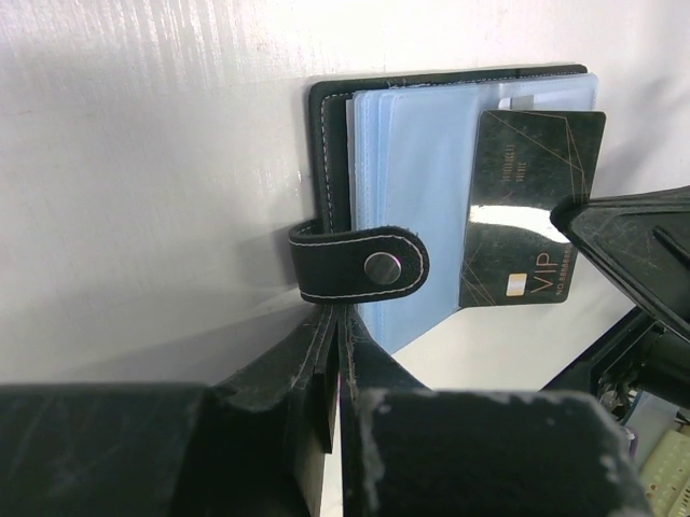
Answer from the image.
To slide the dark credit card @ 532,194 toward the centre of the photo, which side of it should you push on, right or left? right
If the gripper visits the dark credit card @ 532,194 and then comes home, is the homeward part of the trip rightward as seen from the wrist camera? no
